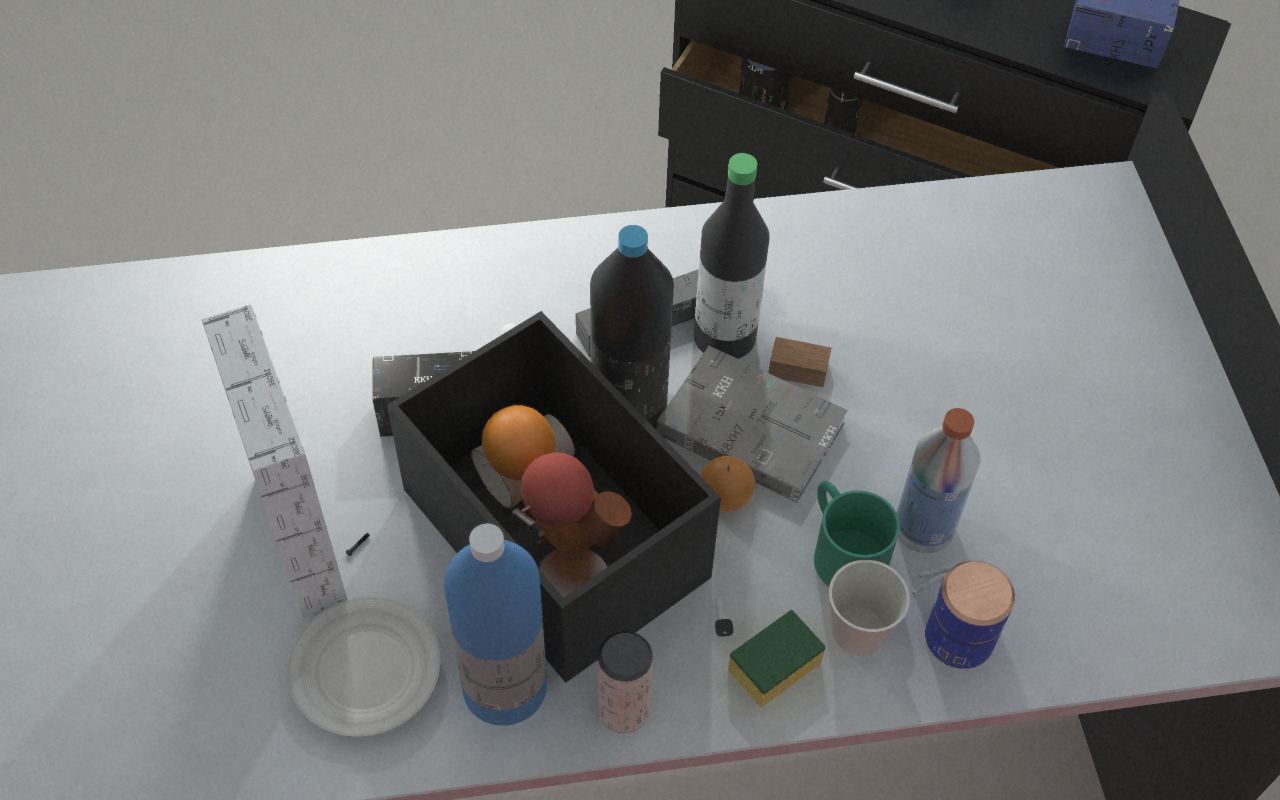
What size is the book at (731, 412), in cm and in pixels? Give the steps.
Physical size ≈ 18.4 cm
Edge pixels: (680, 387), (823, 457)
Size in pixels = √((823 - 680)² + (457 - 387)²) = 159 px
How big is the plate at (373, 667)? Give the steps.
Physical size ≈ 15.7 cm
Edge pixels: (287, 667), (439, 667)
Size in pixels = 439 - 287 = 152 px
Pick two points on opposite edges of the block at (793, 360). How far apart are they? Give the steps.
Physical size ≈ 6.6 cm
Edge pixels: (771, 356), (827, 367)
Size in pixels = √((827 - 771)² + (367 - 356)²) = 57 px
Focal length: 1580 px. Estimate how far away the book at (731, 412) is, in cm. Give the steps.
Depth = focal length × physical size / size in pixels = 1580 × 18.4 / 159 = 182.8 cm
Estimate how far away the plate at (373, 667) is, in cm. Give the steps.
Depth = focal length × physical size / size in pixels = 1580 × 15.7 / 152 = 163.2 cm
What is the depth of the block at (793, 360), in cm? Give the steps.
Depth = focal length × physical size / size in pixels = 1580 × 6.6 / 57 = 182.9 cm
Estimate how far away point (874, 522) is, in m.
1.727
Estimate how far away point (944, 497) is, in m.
1.649
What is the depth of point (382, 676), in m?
1.647
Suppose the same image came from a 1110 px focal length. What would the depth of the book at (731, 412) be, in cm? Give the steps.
Depth = focal length × physical size / size in pixels = 1110 × 18.4 / 159 = 128.5 cm
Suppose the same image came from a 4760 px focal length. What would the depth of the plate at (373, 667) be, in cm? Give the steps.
Depth = focal length × physical size / size in pixels = 4760 × 15.7 / 152 = 491.7 cm
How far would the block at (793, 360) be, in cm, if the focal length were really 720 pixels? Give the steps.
Depth = focal length × physical size / size in pixels = 720 × 6.6 / 57 = 83.4 cm
